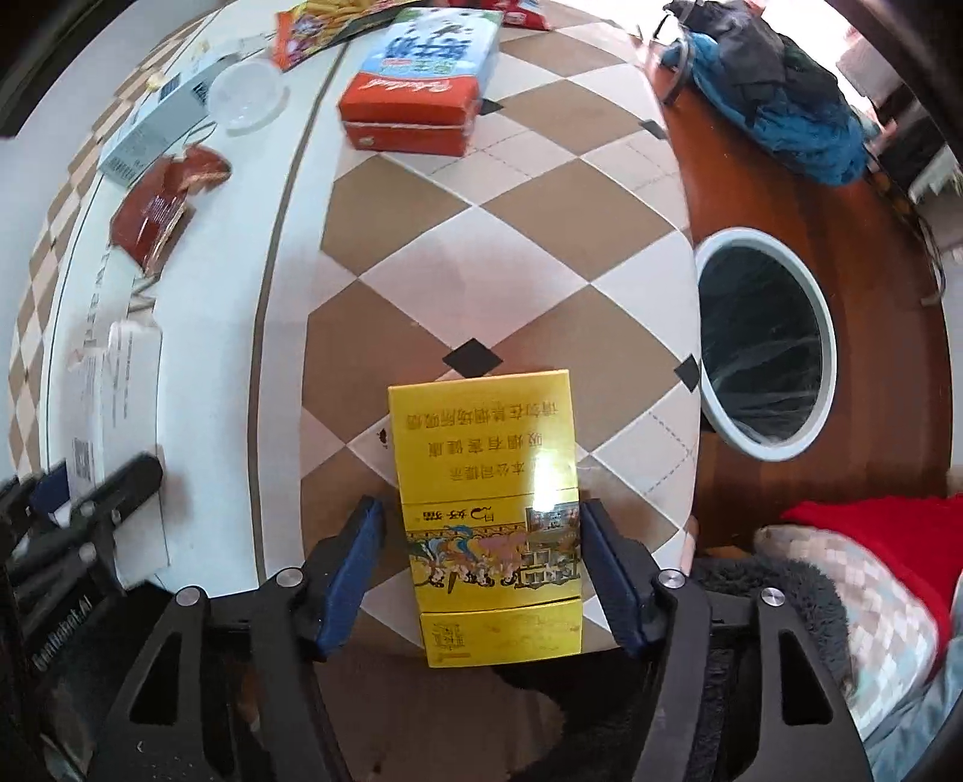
> How wide does the hand have to open to take the cardboard box seen at (483, 449), in centimetres?
It measures about 5.1 cm.
> Which is closest to the camera between the white round bin and the cardboard box seen at (483, 449)?
That's the cardboard box.
